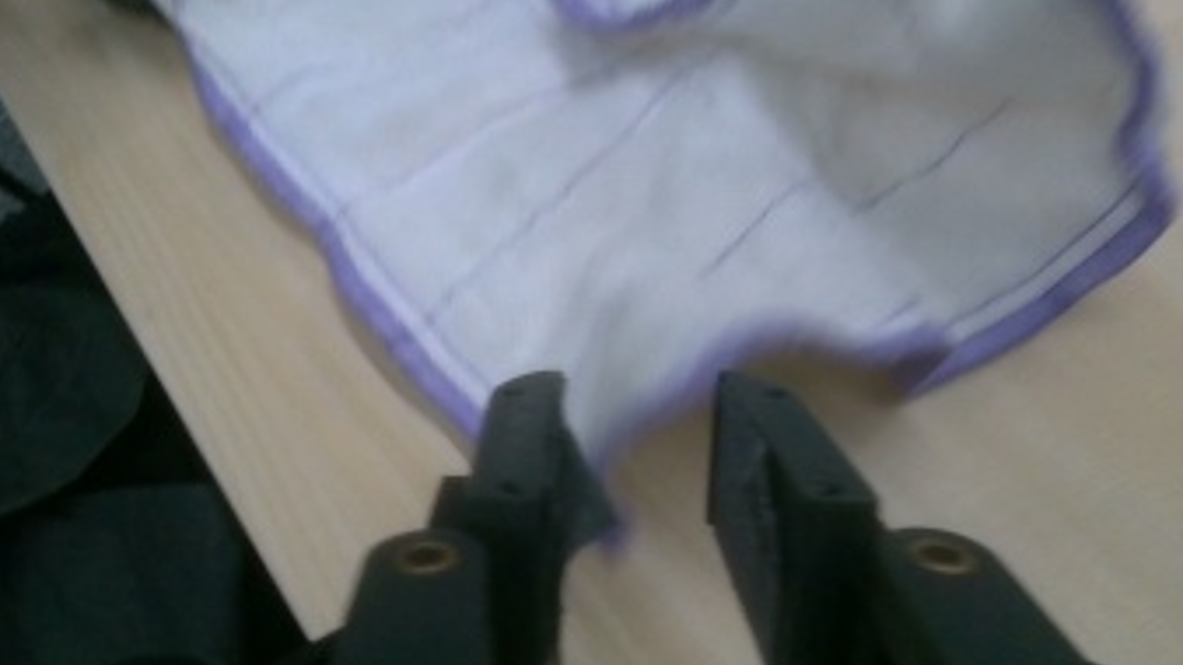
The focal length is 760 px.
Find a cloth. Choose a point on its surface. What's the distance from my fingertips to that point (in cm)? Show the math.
Where the fingertips would meet: at (625, 440), depth ≈ 11.2 cm
Cloth: at (642, 173), depth ≈ 18.9 cm
Ahead = object depth - fingertip depth = 18.9 - 11.2 = 7.7 cm
Right of the fingertips ≈ 1.0 cm
Down from the fingertips ≈ -6.1 cm
Straight-line distance = √(ahead² + right² + down²) = √(7.7² + 1.0² + (-6.1)²) = 9.9 cm
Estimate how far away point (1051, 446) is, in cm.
15.5
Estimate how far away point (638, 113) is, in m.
0.20
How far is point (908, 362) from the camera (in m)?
0.16
